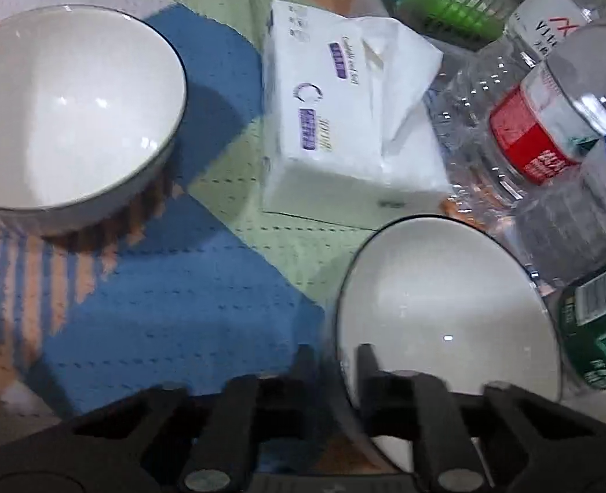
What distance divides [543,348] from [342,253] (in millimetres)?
120

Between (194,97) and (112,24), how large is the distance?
0.077 metres

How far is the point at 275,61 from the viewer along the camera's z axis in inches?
9.04

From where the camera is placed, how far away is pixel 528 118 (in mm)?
228

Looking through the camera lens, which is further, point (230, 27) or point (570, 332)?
point (230, 27)

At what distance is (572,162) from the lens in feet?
0.721

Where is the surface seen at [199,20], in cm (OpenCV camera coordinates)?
(-8.0, -17.0, 29.0)

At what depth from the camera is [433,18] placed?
284 mm

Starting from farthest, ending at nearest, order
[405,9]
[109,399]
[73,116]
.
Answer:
[405,9] → [73,116] → [109,399]

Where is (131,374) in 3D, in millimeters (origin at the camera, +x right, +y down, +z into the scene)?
(-75, 55, 172)

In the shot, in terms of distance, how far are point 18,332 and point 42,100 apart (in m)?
0.120

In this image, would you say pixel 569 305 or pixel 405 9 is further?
pixel 405 9

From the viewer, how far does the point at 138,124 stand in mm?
204

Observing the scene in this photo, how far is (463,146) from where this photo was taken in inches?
10.86

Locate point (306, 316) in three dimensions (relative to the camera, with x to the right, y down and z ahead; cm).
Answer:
(0.2, 3.5, 21.7)

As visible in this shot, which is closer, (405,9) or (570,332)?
(570,332)

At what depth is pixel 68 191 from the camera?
0.189 meters

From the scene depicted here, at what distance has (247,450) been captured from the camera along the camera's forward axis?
0.227ft

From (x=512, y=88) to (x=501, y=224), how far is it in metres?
0.093

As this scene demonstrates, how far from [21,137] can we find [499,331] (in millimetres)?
265

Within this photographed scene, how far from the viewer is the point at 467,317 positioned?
8.21 inches

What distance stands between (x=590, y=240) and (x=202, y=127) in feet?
0.745

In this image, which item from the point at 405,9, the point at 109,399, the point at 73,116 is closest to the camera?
the point at 109,399
